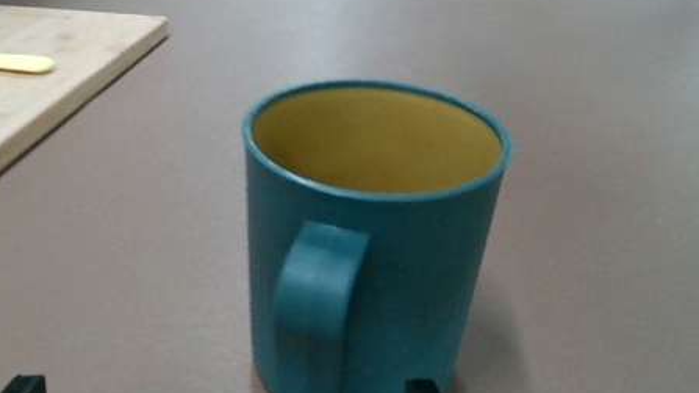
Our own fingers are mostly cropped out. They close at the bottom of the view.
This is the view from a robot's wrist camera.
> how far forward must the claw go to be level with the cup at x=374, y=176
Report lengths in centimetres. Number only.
6.2
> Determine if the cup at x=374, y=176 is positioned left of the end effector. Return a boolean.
false
